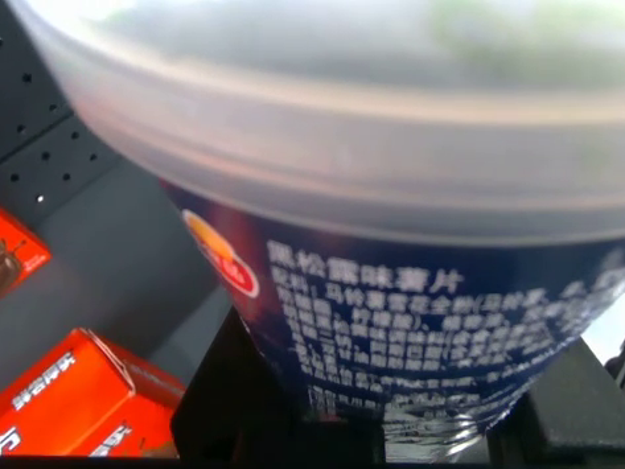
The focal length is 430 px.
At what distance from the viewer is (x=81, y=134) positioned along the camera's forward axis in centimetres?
33.5

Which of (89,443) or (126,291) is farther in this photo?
(126,291)

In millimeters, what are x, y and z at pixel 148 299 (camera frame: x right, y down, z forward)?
(-106, 42, 291)

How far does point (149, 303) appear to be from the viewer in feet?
0.95

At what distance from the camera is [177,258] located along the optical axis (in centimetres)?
30.7

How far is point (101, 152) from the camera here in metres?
0.35

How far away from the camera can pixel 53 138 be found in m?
0.32

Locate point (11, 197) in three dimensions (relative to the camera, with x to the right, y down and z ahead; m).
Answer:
(-0.210, -0.026, 0.319)

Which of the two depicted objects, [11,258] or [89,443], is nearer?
[89,443]

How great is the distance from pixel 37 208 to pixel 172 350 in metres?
0.16

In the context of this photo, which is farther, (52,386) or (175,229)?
(175,229)

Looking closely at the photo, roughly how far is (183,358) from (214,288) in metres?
0.05

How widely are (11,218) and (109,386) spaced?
0.19 metres

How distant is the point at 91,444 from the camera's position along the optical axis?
15.6cm

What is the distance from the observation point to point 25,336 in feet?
0.95

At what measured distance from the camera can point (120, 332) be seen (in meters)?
0.28

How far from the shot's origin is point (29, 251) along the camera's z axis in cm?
30.7

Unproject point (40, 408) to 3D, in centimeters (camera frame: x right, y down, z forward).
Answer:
(-9.5, 6.1, 15.7)

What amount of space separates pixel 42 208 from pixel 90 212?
33mm

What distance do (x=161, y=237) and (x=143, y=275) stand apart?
3.2 cm

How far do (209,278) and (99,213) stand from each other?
0.11 metres
